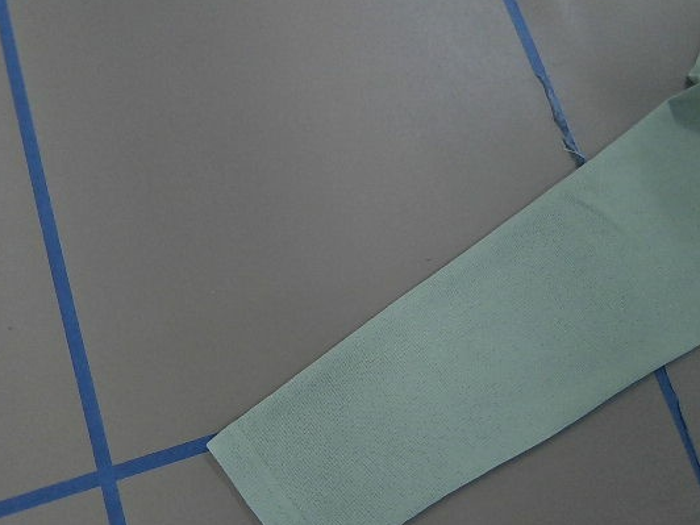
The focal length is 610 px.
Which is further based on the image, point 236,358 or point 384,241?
point 384,241

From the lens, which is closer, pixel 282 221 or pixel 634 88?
pixel 282 221

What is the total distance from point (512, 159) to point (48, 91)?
358 millimetres

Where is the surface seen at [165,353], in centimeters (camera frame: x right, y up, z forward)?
(-12.8, -6.3, 41.7)

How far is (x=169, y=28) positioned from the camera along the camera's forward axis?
477mm

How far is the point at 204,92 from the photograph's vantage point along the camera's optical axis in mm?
468

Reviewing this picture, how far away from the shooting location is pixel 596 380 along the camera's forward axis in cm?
45.6

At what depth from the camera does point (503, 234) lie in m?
0.474

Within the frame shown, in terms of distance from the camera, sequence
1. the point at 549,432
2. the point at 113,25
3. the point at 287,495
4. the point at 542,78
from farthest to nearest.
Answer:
the point at 542,78
the point at 113,25
the point at 549,432
the point at 287,495

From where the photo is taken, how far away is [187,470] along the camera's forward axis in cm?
40.1

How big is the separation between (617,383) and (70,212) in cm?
41.7

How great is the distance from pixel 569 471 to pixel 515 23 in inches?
14.16

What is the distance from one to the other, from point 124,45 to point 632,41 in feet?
1.374

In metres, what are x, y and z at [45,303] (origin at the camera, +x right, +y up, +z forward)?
(-0.210, -0.028, 0.413)

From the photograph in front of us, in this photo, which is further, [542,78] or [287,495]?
[542,78]

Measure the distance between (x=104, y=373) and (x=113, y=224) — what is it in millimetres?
106

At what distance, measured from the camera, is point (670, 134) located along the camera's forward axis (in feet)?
1.701

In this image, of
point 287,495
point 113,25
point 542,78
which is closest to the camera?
point 287,495

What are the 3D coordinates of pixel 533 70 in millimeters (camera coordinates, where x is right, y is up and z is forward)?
(150, 158, 515)

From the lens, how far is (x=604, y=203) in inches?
19.43

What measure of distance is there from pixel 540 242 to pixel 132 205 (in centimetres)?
30.7

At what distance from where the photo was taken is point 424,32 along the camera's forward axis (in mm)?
509

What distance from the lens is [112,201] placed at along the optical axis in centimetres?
43.7
